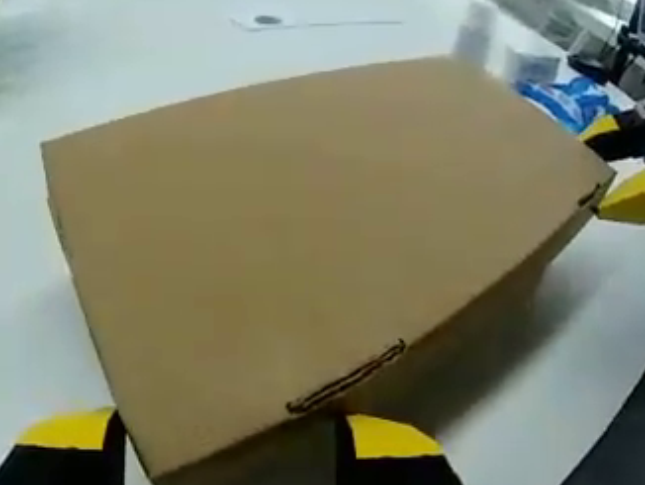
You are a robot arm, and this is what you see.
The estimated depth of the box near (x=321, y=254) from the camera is 0.133m.
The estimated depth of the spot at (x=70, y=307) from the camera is 0.203m.
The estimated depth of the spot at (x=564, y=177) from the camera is 0.194m.
